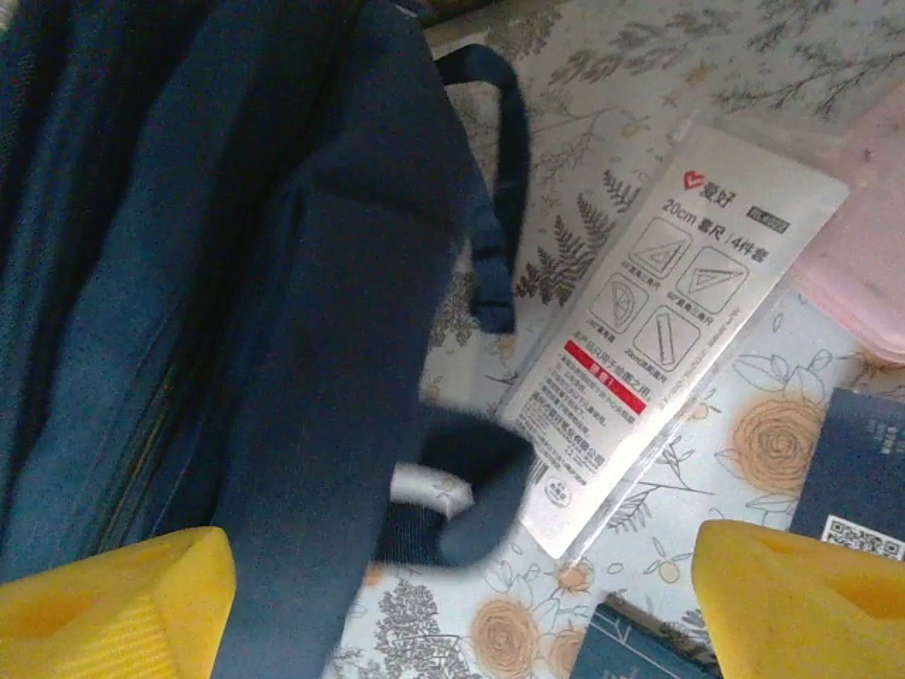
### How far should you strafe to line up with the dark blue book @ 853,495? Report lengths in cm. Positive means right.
15.5

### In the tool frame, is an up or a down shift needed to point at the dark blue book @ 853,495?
down

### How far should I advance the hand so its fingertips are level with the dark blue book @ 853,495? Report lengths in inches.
3.8

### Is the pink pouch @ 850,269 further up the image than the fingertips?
yes

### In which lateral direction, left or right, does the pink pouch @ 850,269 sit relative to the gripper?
right

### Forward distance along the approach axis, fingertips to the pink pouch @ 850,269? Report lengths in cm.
13.5

